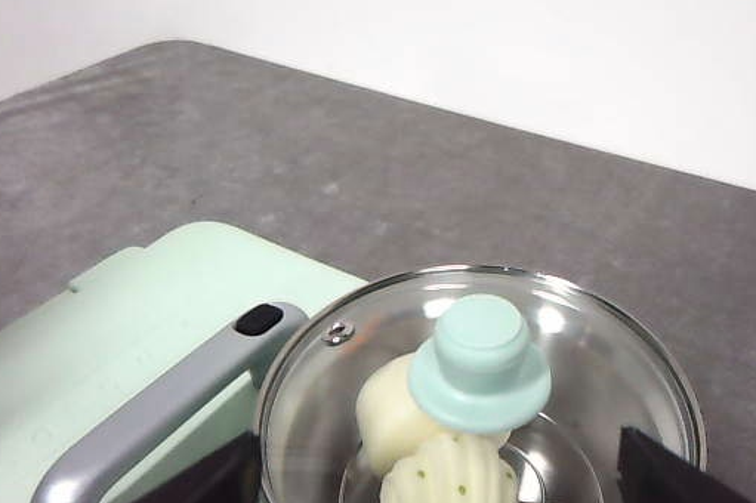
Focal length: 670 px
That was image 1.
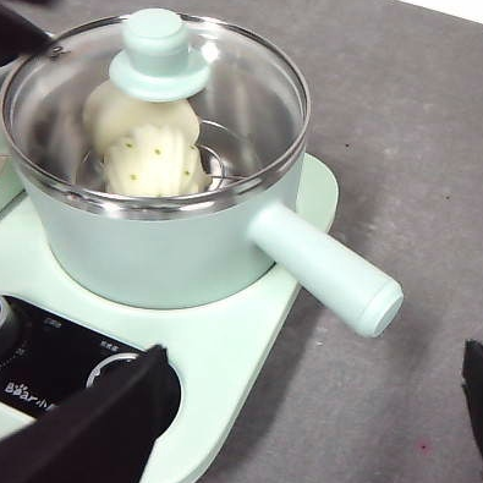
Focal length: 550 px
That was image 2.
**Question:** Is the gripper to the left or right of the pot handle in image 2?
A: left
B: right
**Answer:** A

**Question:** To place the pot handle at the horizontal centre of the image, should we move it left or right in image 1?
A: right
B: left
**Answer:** A

